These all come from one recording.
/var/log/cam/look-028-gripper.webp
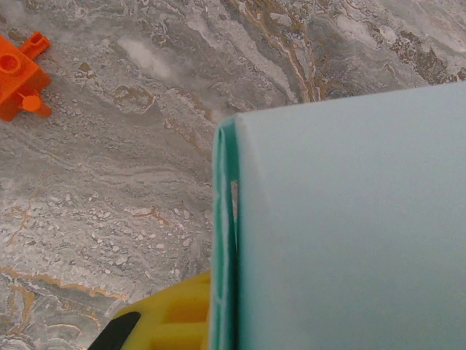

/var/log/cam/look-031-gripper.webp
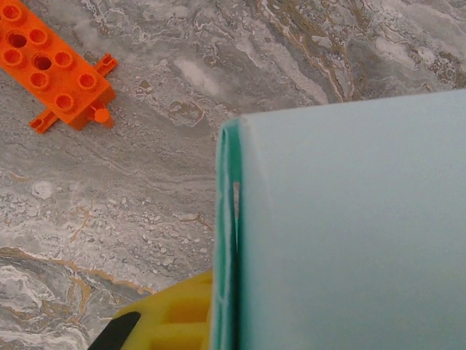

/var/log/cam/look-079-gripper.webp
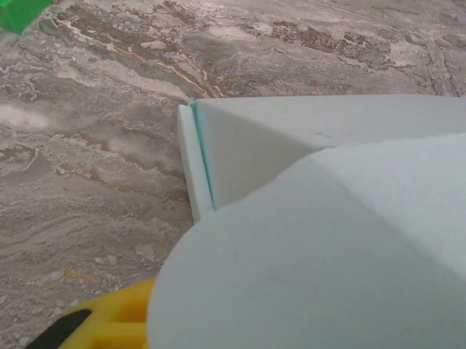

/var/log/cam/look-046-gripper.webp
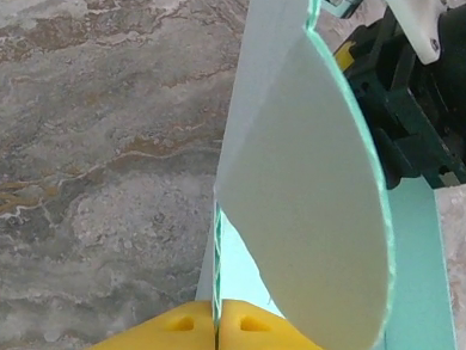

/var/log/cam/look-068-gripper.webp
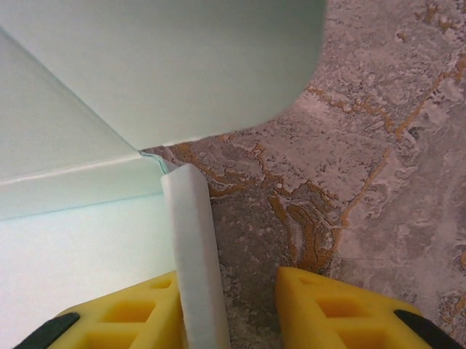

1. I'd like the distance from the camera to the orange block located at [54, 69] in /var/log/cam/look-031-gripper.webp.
around 5.9 inches
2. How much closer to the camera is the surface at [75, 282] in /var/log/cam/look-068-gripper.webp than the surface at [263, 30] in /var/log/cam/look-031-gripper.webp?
3.6 inches
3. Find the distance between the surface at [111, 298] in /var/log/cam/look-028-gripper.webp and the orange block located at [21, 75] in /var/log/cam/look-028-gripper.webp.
around 4.9 inches
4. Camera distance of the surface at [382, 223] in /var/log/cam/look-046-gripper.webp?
around 2.1 inches
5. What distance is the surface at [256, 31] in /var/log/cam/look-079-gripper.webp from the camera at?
around 9.2 inches
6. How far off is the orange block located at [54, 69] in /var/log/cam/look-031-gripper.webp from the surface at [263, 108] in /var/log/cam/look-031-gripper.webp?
around 4.9 inches
